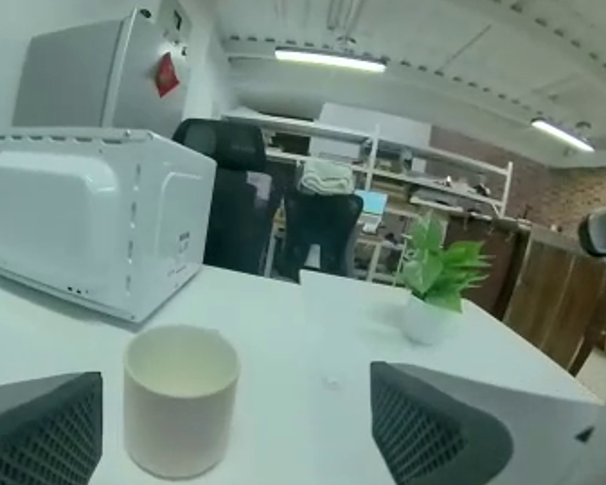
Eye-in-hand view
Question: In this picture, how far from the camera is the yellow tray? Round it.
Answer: I can't see the yellow tray here.

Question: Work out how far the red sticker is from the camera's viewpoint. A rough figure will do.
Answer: It's 884 millimeters away.

